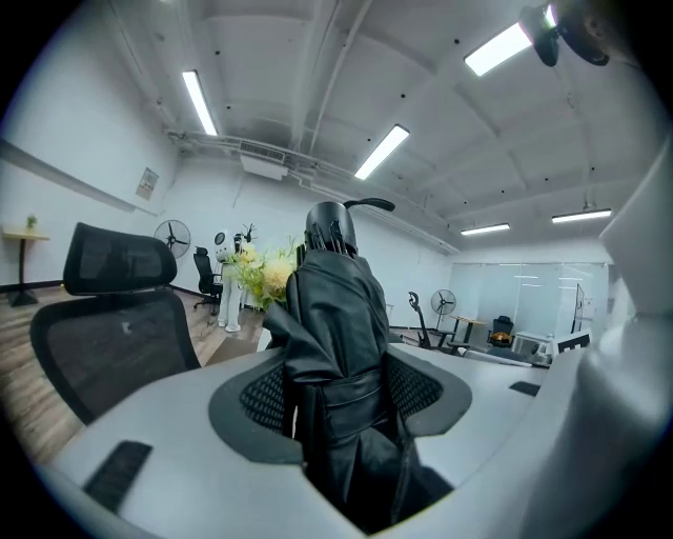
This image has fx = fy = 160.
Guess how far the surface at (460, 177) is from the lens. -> The surface at (460, 177) sits about 255.4 cm away.
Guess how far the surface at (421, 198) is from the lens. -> The surface at (421, 198) sits about 373.4 cm away.
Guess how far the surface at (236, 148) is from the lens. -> The surface at (236, 148) sits about 221.6 cm away.
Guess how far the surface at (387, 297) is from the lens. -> The surface at (387, 297) sits about 381.0 cm away.
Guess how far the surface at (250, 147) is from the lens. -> The surface at (250, 147) sits about 217.8 cm away.
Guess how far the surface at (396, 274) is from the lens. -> The surface at (396, 274) sits about 392.2 cm away.
